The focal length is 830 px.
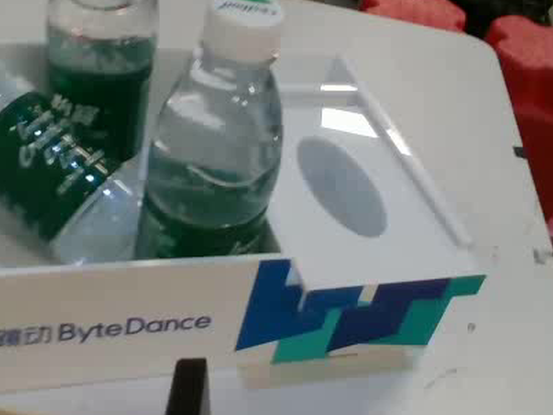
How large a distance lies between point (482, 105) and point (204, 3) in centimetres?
25.9

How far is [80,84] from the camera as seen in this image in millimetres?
447

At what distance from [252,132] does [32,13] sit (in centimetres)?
39.4

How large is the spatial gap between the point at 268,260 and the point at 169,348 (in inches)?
2.77

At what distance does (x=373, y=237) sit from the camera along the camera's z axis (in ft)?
1.41

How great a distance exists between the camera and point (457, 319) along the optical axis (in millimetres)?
504

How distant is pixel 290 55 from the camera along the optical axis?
552 mm

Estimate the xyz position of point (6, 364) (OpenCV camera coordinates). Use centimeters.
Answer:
(-12.6, 7.3, 38.1)

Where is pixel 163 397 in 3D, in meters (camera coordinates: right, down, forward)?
(-0.057, 0.096, 0.413)

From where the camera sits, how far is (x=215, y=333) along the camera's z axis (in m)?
0.41

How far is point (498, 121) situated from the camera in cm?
70.0

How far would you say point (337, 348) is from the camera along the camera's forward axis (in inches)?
17.75

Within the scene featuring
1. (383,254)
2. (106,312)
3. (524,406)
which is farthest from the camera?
(524,406)

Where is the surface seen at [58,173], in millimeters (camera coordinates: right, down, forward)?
(-111, -17, 421)

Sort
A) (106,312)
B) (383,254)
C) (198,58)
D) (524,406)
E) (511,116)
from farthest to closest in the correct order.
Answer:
(511,116) > (524,406) > (383,254) > (106,312) > (198,58)

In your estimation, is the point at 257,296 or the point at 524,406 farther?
the point at 524,406

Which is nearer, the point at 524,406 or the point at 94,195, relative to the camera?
the point at 94,195

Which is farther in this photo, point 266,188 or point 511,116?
point 511,116

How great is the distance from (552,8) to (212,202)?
198.1 cm

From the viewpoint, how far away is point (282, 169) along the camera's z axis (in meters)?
0.45

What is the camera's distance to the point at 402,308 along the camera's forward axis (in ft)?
1.43

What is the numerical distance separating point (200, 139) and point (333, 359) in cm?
16.8

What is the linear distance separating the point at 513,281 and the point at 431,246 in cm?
13.8
